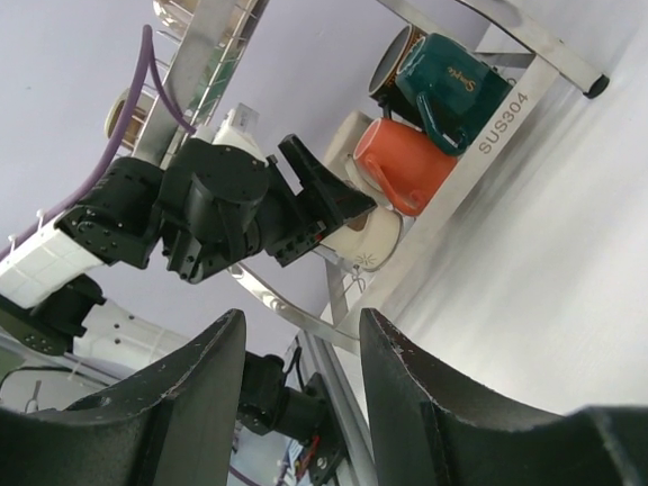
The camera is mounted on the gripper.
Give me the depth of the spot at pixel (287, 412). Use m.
0.570m
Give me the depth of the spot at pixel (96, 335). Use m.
0.500m
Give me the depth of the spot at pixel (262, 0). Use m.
0.534m
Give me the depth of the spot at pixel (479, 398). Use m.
0.077m
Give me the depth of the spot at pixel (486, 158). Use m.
0.452m
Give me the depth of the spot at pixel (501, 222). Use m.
0.476m
